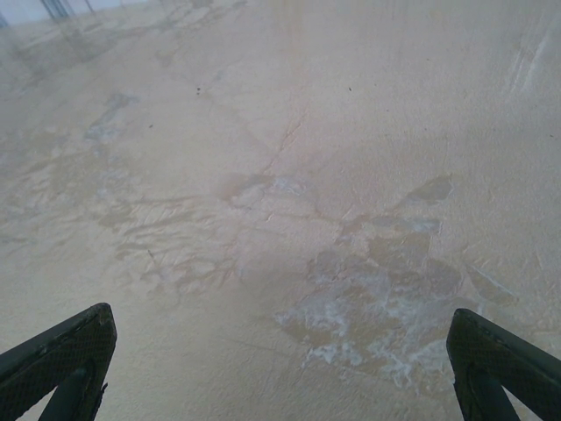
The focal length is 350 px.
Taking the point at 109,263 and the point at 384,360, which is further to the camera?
the point at 109,263

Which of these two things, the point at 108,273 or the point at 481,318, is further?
the point at 108,273

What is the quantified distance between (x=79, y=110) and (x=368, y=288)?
0.267m

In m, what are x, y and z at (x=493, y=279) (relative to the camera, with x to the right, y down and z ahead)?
(0.093, 0.031, 0.148)

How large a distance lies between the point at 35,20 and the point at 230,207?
0.414m

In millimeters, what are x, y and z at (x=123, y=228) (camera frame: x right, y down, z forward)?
(-89, 12, 198)

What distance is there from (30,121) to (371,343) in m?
0.309

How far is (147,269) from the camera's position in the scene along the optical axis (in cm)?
17.9

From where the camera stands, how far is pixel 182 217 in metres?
0.196

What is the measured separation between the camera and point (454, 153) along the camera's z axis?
19.3 centimetres

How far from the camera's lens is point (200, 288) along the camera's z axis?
16.8cm

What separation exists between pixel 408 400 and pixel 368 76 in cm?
20.5

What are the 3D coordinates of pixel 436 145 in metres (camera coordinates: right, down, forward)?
(0.092, -0.037, 0.199)

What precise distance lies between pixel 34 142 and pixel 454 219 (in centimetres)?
29.6

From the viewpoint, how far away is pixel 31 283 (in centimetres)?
18.5

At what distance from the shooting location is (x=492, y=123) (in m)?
0.203

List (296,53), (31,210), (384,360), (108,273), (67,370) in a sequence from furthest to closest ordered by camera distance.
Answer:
(296,53) → (31,210) → (108,273) → (384,360) → (67,370)

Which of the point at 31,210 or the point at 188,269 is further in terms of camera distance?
the point at 31,210

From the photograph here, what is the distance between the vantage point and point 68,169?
0.238m

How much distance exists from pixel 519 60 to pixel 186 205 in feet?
0.790

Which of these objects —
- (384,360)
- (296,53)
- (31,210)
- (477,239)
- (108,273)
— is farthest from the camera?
(296,53)

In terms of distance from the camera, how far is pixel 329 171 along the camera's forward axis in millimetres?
200

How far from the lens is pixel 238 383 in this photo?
14.0 cm
